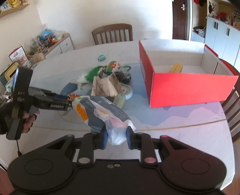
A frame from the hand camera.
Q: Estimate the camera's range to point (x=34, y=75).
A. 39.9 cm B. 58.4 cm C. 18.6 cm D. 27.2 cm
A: B
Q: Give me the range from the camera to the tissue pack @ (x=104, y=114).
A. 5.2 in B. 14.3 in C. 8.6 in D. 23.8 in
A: A
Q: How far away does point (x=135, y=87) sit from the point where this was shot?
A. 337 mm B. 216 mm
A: A
